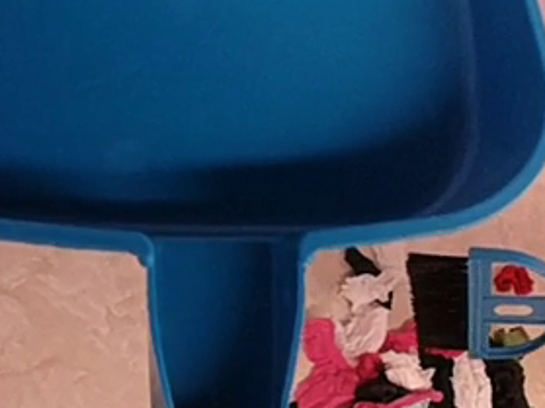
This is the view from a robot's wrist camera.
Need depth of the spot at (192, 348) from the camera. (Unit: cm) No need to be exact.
Roughly 8 cm.
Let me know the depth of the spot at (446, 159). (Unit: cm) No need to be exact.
About 13 cm.
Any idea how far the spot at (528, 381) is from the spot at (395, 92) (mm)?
Estimated: 539 mm.
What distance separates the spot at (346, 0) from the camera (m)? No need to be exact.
I'd say 0.13 m.
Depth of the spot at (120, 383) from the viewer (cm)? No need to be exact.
About 45 cm.
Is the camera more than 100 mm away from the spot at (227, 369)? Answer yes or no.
No
